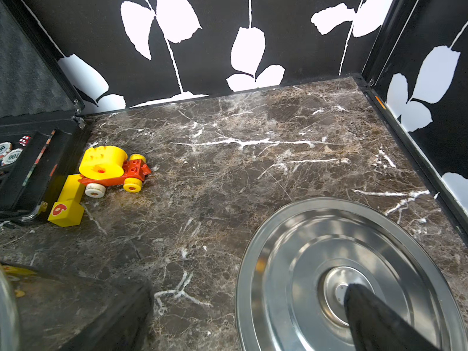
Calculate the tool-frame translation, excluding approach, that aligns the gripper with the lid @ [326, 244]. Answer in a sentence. To center the lid @ [326, 244] on the tool axis, the gripper moves 107 millimetres to the right and 106 millimetres down.
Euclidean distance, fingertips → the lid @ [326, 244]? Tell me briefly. roughly 207 millimetres
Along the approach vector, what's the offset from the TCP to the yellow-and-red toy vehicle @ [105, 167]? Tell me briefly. 219 millimetres more.
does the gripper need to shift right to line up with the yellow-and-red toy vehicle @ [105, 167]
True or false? False
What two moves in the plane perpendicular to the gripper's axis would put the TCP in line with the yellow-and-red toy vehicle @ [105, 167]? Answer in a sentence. Move the gripper 221 millimetres to the left and 37 millimetres down.
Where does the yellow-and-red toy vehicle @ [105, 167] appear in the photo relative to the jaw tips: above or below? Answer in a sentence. In the photo, the yellow-and-red toy vehicle @ [105, 167] is above the jaw tips.
